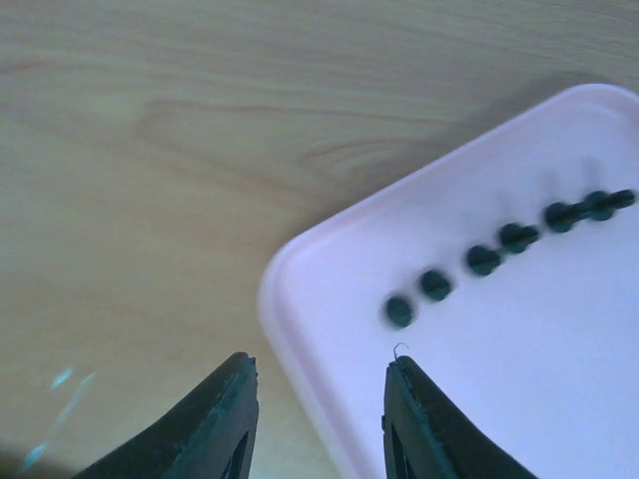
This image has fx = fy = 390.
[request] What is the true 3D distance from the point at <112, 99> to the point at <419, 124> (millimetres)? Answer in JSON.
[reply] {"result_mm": 169}
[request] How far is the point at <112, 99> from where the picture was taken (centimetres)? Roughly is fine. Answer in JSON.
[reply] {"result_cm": 21}
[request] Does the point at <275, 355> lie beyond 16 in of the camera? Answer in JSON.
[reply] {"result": false}
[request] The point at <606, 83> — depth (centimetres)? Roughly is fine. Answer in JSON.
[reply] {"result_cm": 21}
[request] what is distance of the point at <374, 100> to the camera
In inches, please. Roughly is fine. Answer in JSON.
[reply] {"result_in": 8}
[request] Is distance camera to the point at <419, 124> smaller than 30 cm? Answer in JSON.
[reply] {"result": true}
